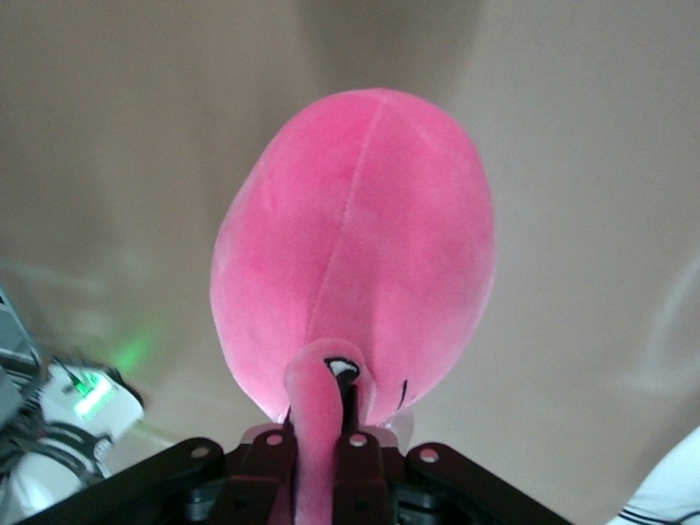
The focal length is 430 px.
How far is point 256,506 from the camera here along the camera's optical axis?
87 mm

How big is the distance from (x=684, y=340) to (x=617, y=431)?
0.629 ft

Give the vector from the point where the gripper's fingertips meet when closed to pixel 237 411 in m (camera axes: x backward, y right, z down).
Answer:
(-0.678, -0.220, 0.226)

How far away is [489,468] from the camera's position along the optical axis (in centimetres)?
74.0

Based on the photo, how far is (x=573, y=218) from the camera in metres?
0.44

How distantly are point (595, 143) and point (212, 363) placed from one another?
0.67 meters

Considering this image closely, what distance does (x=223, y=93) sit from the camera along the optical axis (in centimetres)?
45.4

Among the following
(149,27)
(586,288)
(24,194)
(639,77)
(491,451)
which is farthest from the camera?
(491,451)

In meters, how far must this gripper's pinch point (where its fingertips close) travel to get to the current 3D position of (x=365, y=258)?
0.07

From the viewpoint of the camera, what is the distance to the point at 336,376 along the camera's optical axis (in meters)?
0.14

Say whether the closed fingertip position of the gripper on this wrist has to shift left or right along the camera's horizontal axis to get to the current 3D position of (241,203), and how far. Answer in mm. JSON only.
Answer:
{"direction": "left", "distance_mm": 40}

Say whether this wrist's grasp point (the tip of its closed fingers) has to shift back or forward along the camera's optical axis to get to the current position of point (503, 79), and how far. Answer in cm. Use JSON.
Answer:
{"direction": "forward", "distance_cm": 21.4}

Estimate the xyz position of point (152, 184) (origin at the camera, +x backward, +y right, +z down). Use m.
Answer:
(-0.553, -0.263, -0.109)

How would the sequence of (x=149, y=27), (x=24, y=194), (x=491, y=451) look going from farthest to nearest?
(x=491, y=451) → (x=24, y=194) → (x=149, y=27)

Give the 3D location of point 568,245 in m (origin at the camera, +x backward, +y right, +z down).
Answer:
(-0.456, 0.232, -0.023)

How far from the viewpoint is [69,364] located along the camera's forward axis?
0.89m

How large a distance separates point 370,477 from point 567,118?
1.276ft

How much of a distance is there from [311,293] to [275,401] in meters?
0.05

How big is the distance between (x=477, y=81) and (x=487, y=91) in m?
0.01

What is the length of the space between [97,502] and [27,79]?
60.0 cm

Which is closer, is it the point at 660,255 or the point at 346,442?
the point at 346,442

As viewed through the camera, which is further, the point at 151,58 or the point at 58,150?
the point at 58,150

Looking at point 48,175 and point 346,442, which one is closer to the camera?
point 346,442

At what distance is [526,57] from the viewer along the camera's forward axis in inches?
14.30

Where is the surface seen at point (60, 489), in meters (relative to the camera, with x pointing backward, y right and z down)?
(-0.751, -0.523, 0.397)

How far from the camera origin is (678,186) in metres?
0.39

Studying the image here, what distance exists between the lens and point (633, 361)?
0.52 m
